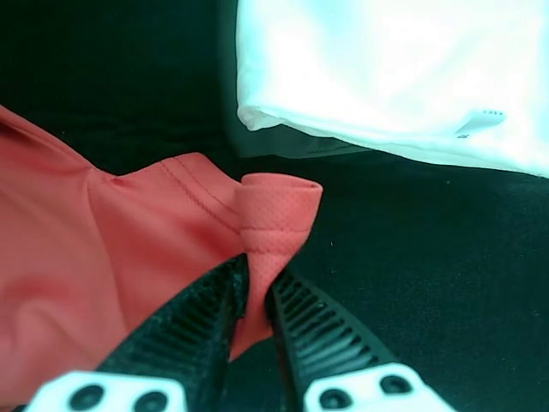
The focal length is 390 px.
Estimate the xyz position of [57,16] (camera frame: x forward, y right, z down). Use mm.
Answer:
(170, -99, -83)

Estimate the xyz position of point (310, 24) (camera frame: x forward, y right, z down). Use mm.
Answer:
(140, 10, -65)

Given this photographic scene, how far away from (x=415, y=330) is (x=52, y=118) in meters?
0.209

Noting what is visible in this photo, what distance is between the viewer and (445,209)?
20.5 cm

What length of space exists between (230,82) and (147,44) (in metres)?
0.041

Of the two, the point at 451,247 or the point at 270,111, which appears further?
the point at 451,247

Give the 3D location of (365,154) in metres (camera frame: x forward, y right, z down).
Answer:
(0.195, 0.041, -0.026)

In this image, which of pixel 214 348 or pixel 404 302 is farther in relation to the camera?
pixel 404 302

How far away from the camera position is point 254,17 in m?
0.140

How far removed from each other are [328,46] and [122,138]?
102 millimetres

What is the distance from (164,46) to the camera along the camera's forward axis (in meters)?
0.177

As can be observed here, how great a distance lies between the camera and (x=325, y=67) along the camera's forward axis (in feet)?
0.456

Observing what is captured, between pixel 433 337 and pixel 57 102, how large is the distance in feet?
0.729

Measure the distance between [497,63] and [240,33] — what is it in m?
0.099

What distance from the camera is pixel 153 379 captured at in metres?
0.079

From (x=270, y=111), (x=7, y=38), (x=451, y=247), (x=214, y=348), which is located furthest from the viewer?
(x=451, y=247)

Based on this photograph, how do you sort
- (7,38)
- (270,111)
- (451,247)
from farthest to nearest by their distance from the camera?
(451,247) → (7,38) → (270,111)

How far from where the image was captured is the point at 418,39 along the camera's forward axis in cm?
14.4

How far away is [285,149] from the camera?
0.161 meters

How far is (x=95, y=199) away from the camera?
16.8cm

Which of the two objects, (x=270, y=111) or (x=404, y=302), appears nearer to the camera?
(x=270, y=111)

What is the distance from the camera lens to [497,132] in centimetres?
14.9

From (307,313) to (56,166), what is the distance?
13.3 cm
